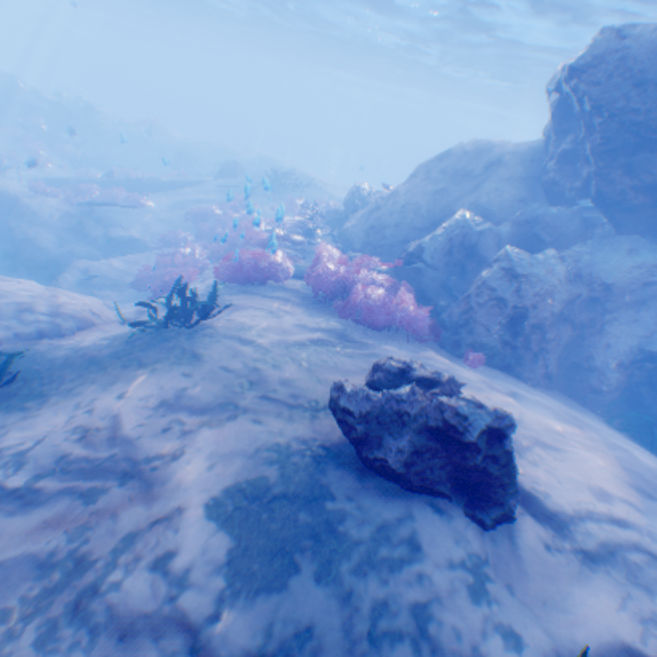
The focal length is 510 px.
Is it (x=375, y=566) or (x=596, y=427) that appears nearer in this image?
(x=375, y=566)

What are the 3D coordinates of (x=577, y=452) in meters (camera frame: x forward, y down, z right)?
(6.77, 1.60, 3.28)

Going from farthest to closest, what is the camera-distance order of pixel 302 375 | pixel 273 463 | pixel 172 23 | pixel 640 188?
pixel 172 23
pixel 640 188
pixel 302 375
pixel 273 463

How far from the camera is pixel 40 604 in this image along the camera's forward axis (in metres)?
4.42

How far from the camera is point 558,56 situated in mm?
27257

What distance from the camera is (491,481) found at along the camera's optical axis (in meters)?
5.21

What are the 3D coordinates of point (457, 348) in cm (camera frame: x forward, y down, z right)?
(994, 35, 253)

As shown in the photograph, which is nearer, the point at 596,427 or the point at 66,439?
the point at 66,439

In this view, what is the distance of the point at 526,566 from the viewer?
16.3 ft

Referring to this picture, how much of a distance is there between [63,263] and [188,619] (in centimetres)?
1803

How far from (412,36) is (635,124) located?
26.3m

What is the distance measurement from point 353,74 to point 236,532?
2298 inches

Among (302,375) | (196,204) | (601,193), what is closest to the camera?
(302,375)

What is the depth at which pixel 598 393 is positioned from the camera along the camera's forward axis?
10681 millimetres

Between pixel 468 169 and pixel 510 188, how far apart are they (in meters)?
1.43

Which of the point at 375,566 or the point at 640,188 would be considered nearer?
the point at 375,566

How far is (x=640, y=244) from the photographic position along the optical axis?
10633 mm

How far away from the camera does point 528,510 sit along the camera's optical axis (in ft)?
18.0

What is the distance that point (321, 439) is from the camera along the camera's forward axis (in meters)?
5.68

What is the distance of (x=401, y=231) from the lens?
14.2m

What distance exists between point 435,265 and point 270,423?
6.90 m

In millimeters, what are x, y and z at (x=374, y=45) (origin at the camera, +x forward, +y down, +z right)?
(36807, -21486, 3501)

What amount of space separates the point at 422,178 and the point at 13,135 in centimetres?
2704
